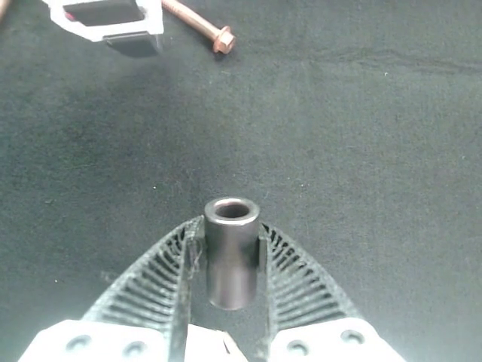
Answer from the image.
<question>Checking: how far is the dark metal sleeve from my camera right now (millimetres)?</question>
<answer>~121 mm</answer>
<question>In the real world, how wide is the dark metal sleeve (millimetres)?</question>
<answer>~19 mm</answer>
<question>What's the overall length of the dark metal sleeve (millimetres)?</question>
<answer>~43 mm</answer>
